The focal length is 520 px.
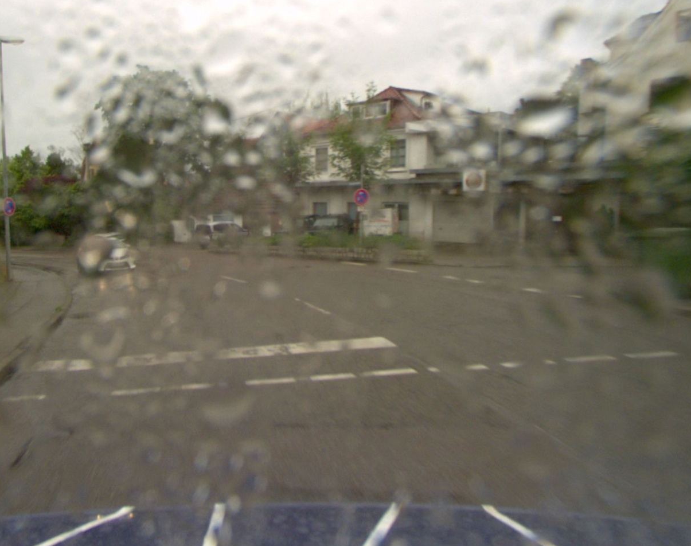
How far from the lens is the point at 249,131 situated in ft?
85.8

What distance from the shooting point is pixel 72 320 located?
9.97 m

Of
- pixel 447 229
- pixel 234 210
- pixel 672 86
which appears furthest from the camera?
pixel 234 210

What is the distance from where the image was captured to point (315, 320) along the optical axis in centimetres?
1025

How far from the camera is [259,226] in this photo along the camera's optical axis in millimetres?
37422

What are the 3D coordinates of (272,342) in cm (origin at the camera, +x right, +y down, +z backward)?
(-124, 111, -839)

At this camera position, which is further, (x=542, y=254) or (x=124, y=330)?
(x=542, y=254)

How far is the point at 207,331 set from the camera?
8389 mm

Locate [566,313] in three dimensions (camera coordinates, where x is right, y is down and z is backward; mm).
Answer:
(3646, 673, -10357)

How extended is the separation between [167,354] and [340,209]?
89.4ft

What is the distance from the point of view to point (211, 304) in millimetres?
11497

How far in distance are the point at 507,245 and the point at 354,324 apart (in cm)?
2007

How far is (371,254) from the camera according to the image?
19.2m

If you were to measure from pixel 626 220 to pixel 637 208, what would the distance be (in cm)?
62

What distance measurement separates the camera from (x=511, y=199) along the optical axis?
27.2m

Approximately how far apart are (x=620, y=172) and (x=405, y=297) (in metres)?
16.7

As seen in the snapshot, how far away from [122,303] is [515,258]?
19404 millimetres

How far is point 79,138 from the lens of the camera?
68329 mm

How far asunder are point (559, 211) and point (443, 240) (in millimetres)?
5972

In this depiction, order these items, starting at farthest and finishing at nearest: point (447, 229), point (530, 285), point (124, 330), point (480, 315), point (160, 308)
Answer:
point (447, 229), point (530, 285), point (160, 308), point (480, 315), point (124, 330)

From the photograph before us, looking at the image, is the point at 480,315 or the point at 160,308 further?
the point at 160,308

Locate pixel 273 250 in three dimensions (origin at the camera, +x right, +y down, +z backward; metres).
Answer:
(-3.46, -1.03, -23.85)
